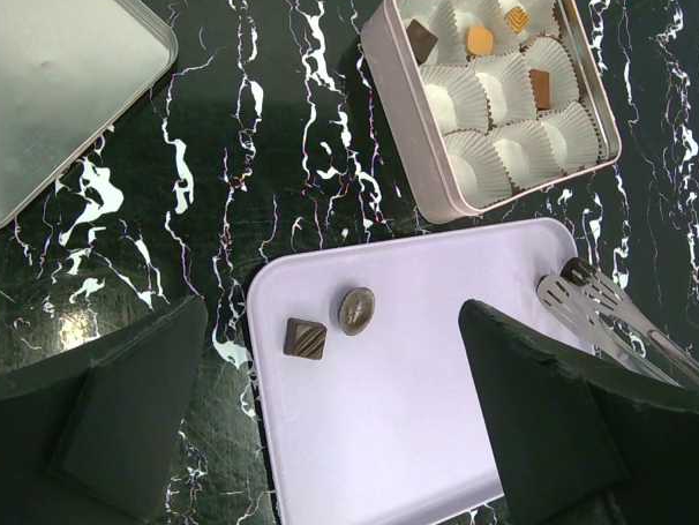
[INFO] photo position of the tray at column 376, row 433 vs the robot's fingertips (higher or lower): Lower
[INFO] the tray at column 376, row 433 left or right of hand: Right
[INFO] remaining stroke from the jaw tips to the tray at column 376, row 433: 0.035 metres
